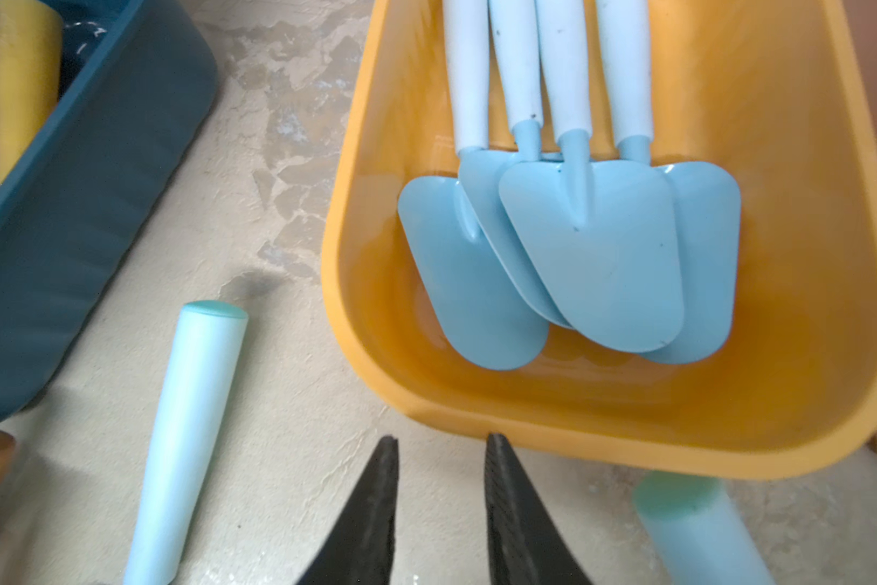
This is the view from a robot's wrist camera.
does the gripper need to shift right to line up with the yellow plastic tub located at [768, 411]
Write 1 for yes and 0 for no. 1
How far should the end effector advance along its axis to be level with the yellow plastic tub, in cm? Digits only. 2
